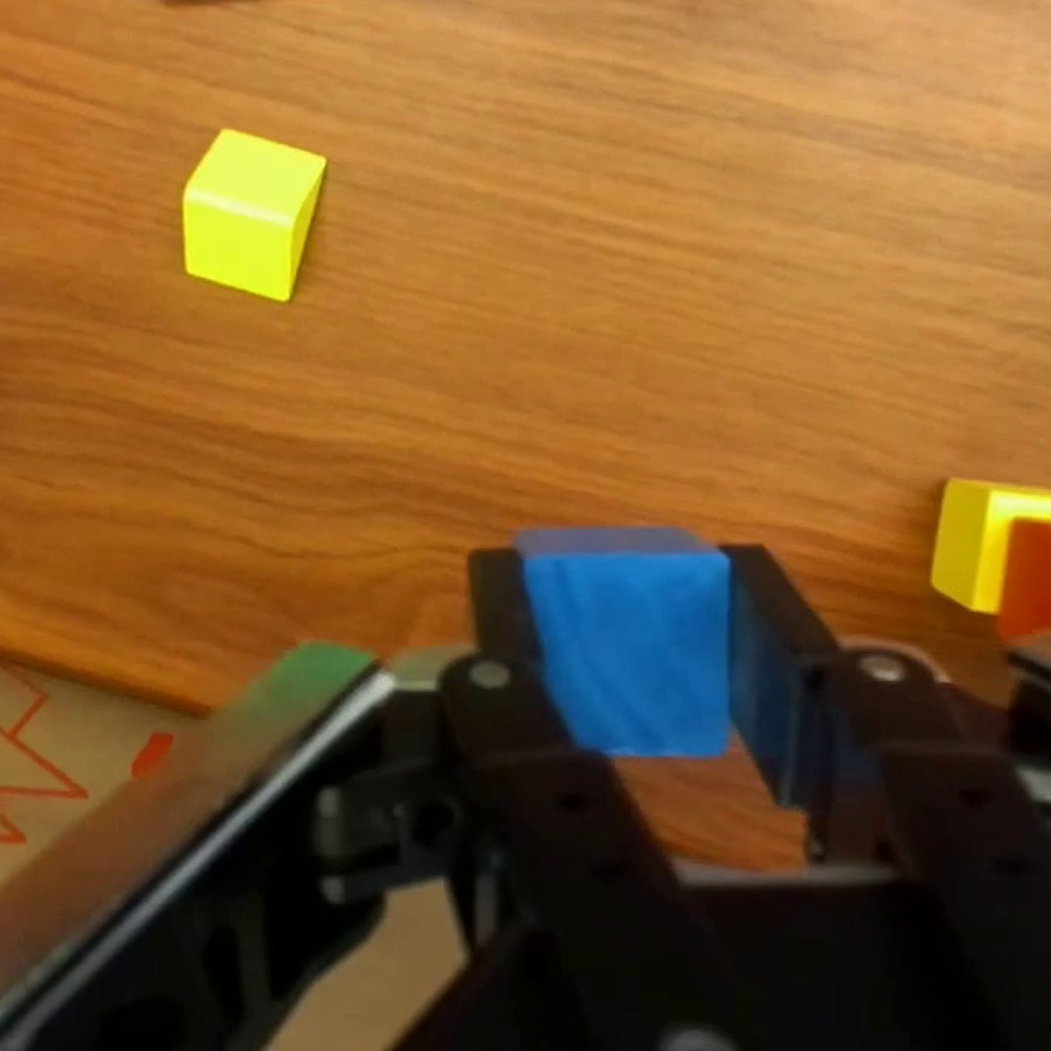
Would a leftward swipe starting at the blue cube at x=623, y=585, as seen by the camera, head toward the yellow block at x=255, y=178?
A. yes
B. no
A

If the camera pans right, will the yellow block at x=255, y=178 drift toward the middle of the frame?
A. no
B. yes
A

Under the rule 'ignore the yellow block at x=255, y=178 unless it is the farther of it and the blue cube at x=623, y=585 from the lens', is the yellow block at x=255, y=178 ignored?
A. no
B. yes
A

